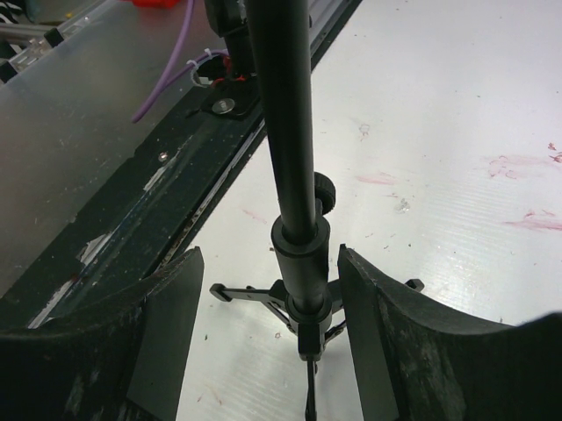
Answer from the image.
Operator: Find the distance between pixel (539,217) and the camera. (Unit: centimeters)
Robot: I'd estimate 28.1 centimetres.
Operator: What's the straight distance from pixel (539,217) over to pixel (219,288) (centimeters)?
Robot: Somewhere around 26.7 centimetres.
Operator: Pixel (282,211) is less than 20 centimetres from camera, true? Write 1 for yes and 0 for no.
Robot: 1
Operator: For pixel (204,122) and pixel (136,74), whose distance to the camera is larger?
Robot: The farther one is pixel (136,74).
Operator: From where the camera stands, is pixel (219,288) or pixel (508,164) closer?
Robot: Pixel (219,288), I think.
